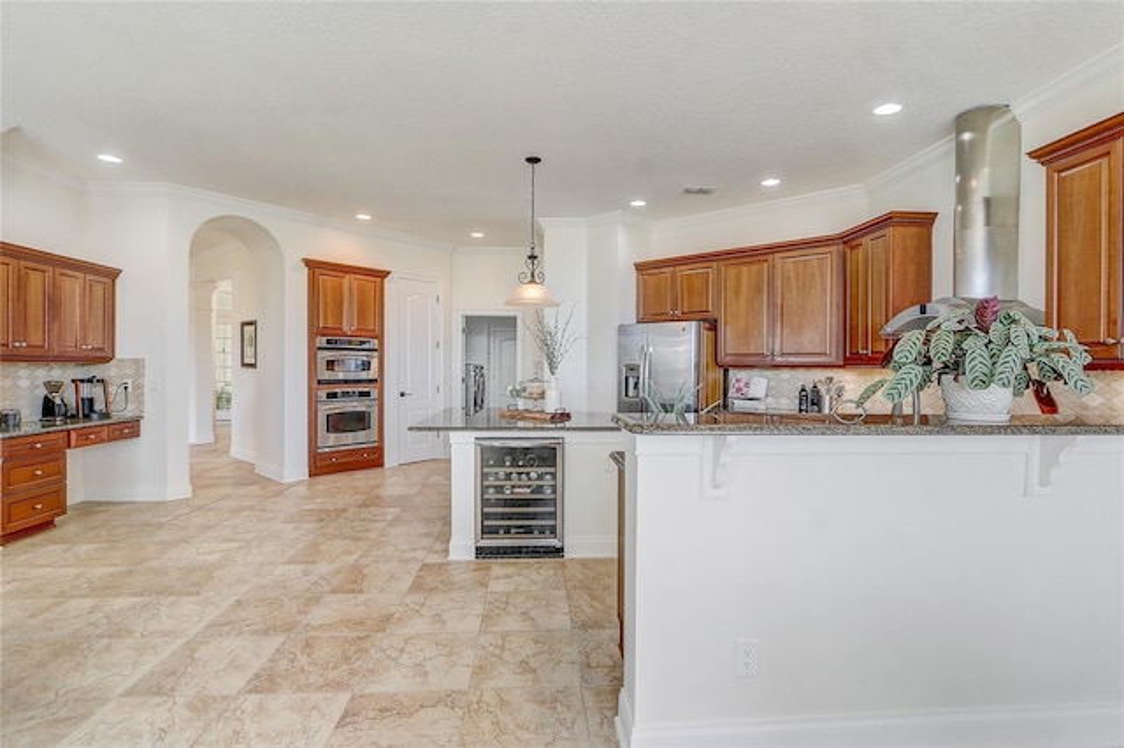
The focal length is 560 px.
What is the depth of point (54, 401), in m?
4.590
